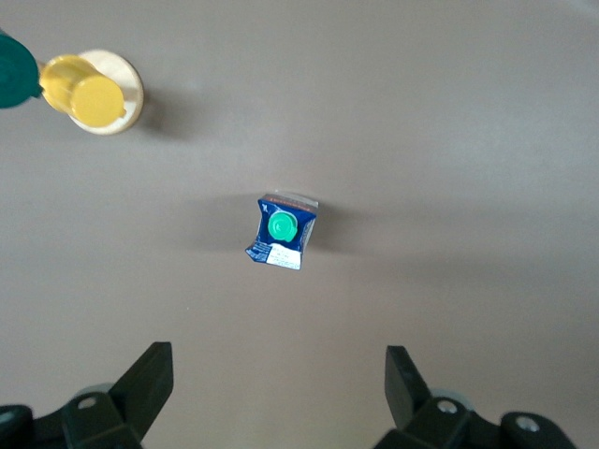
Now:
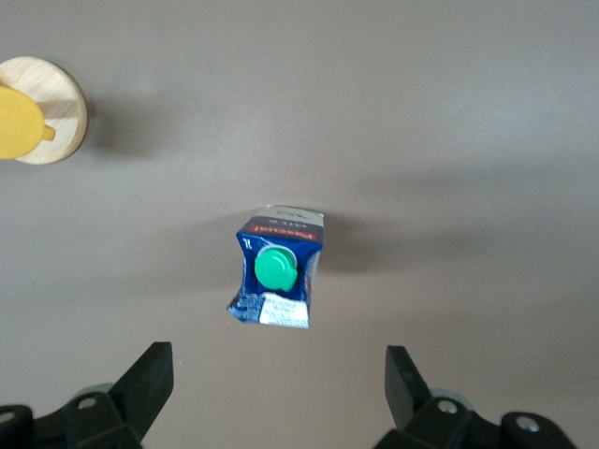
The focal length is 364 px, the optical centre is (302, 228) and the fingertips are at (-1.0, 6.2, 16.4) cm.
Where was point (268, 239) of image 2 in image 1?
[279, 207]
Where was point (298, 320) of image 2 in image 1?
[293, 263]
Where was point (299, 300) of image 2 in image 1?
[296, 250]
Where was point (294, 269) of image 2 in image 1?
[295, 228]
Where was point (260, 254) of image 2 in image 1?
[273, 216]
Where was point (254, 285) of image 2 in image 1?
[265, 237]
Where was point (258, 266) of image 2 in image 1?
[271, 223]
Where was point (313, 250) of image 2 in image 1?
[310, 217]
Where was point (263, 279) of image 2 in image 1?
[273, 232]
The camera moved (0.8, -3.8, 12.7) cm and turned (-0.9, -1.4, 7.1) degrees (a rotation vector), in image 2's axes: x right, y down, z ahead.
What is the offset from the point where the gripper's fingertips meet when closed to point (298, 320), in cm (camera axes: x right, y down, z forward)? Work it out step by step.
Match in image 1: (293, 263)
Lens distortion: small
Without the rotation = (293, 263) rotated by (0.9, 1.4, -7.1) degrees = (306, 258)
Parallax in y = 258 - 320 = -62 px
Pixels from centre = 258 - 228 = 30 px
Depth = (focal length * move down - pixels from centre * move ahead) / parallax = (364 * (-3.8) - 30 * 12.7) / (-62) = (-1383.2 - 381) / (-62) = -1764.2 / (-62) = 28.5 cm
Right of the camera = (x - centre x) * depth / focal length = (298 - 302) * 28.5 / 364 = -0.3 cm
Down from the camera = (y - centre y) * depth / focal length = (320 - 228) * 28.5 / 364 = 7.2 cm
From the fingertips = (right, down, depth) - fingertips = (-0.3, 7.2, 28.5) - (-1.0, 6.2, 16.4) = (0.7, 1.0, 12.1) cm
Between the fingers? no
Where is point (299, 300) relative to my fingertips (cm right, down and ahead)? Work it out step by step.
Match in image 1: (296, 250)
Lens distortion: small
Without the rotation = (296, 250) rotated by (0.9, 1.4, -7.1) degrees = (307, 244)
Parallax in y = 244 - 300 = -56 px
Pixels from centre = 244 - 228 = 16 px
Depth = (focal length * move down - pixels from centre * move ahead) / parallax = (364 * (-3.8) - 16 * 12.7) / (-56) = (-1383.2 - 203.2) / (-56) = -1586.4 / (-56) = 28.3 cm
Right of the camera = (x - centre x) * depth / focal length = (299 - 302) * 28.3 / 364 = -0.2 cm
Down from the camera = (y - centre y) * depth / focal length = (300 - 228) * 28.3 / 364 = 5.6 cm
From the fingertips = (right, down, depth) - fingertips = (-0.2, 5.6, 28.3) - (-1.0, 6.2, 16.4) = (0.8, -0.6, 11.9) cm
Between the fingers? no
